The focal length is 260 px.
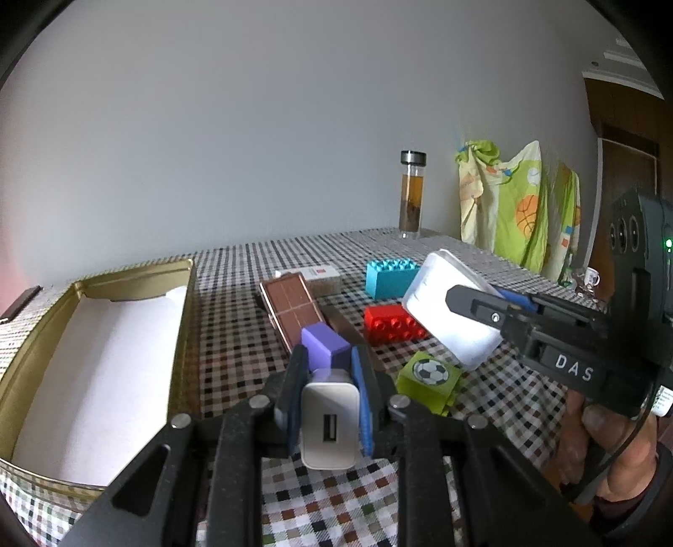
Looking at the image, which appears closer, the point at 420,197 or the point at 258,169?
the point at 258,169

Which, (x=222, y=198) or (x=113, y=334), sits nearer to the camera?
(x=113, y=334)

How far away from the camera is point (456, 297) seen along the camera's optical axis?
149 millimetres

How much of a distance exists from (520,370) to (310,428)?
21.4 cm

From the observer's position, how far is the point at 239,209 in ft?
1.655

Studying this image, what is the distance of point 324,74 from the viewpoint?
17.33 inches

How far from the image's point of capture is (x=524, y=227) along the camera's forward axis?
0.655 meters

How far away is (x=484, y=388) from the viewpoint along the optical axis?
173 millimetres

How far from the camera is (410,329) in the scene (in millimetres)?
233

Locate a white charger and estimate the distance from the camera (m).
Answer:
(329, 424), 0.088 m

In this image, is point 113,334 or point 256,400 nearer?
point 256,400

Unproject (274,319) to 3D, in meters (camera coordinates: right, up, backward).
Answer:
(-0.045, -0.028, -0.211)

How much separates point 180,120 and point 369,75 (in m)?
0.454

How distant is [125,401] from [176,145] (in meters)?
0.475

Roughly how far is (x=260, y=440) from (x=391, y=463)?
0.336ft

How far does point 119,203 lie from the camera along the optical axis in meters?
0.382

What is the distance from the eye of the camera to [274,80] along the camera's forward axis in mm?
409

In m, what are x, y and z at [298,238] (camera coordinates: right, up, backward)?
(-0.068, 0.109, -0.567)

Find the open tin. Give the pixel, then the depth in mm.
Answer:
[186,319], 179 mm
